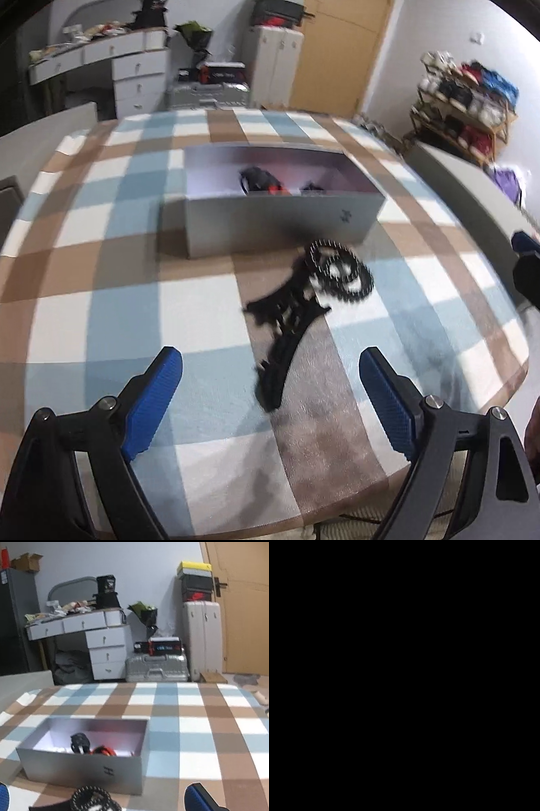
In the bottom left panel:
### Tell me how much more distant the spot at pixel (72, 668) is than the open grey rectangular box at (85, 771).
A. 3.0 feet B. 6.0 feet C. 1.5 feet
B. 6.0 feet

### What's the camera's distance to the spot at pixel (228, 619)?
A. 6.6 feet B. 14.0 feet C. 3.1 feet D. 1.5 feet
A. 6.6 feet

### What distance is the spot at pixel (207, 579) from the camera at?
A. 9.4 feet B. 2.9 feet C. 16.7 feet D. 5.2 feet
D. 5.2 feet

